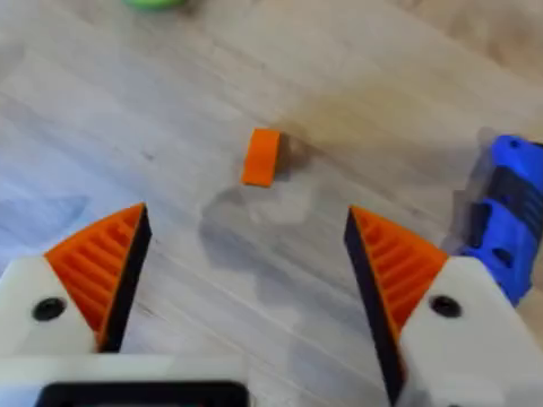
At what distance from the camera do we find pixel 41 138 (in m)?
0.36

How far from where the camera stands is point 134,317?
1.239 feet

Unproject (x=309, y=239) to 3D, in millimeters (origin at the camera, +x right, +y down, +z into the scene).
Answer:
(32, 31, 362)

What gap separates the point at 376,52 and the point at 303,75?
6.0 cm

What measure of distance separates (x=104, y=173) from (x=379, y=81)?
0.816 feet

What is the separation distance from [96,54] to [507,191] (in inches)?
13.74

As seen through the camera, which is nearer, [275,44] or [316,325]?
[275,44]

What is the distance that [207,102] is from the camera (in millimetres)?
350

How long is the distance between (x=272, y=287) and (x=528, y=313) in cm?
21.6

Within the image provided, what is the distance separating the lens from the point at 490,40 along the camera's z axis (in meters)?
0.34

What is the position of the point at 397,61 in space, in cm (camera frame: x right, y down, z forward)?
(10.2, -11.5, 34.1)

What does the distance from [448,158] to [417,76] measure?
7.2 centimetres

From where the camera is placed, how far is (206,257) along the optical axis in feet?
1.21

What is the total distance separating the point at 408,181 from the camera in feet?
1.16

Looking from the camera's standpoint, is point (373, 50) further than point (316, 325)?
No

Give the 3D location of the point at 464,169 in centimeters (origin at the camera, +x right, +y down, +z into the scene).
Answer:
(15.7, -2.8, 34.9)

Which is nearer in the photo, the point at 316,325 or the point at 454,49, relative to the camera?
the point at 454,49

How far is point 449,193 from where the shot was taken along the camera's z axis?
0.35 m

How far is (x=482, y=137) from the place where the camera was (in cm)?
34.6

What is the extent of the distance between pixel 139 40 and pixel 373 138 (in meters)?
0.21

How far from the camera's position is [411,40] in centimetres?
33.9
